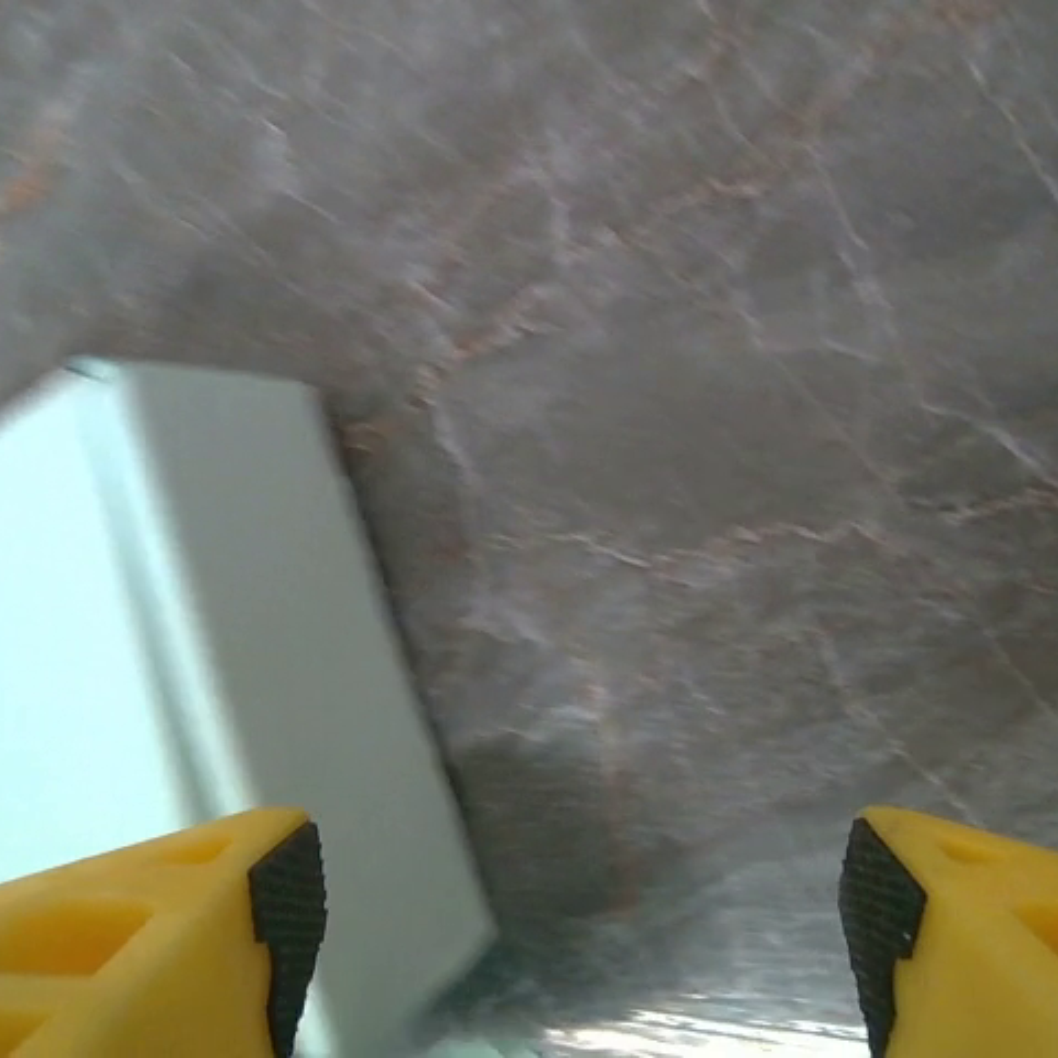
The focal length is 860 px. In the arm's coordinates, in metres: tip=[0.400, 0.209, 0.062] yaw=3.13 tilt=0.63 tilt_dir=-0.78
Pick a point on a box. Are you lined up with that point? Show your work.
Box: at (62, 662)
Where the gripper would land if it went straight down: (706, 747)
Gap right in the image: about -0.082 m
Gap up in the image: about 0.014 m
Image right, in the arm's axes = (cos(yaw), sin(yaw)) = (cos(3.13), sin(3.13)) = (-1.000, 0.012)
Image up, in the arm's axes = (-sin(yaw), cos(yaw)) = (-0.012, -1.000)
Move = gap right * image right + gap up * image up = -0.082 * (-1.000, 0.012) + 0.014 * (-0.012, -1.000) = (0.082, -0.015) m
Goal = tip + move = (0.400, 0.209) + (0.082, -0.015) = (0.482, 0.194) m
Length of the move = sqrt(0.082^2 + (-0.015)^2) = 0.083 m
Lined up (within 0.02 m)? 0.083 >= 0.02, so no
